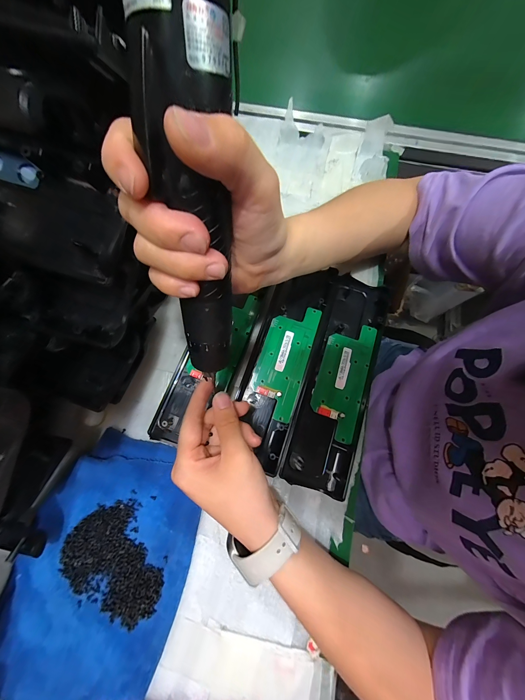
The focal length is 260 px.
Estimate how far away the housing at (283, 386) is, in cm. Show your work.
Edges: (325, 271), (263, 469)
Actual size ≈ 24.6 cm
Apparent size = √((325 − 263)² + (469 − 271)²) = 207 px
Depth = focal length × actual size ÷ apparent size = 260 × 24.6 ÷ 207 = 30.9 cm
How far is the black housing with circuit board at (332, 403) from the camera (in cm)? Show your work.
Edges: (366, 286), (311, 489)
Actual size ≈ 24.7 cm
Apparent size = √((366 − 311)² + (489 − 286)²) = 210 px
Depth = focal length × actual size ÷ apparent size = 260 × 24.7 ÷ 210 = 30.6 cm
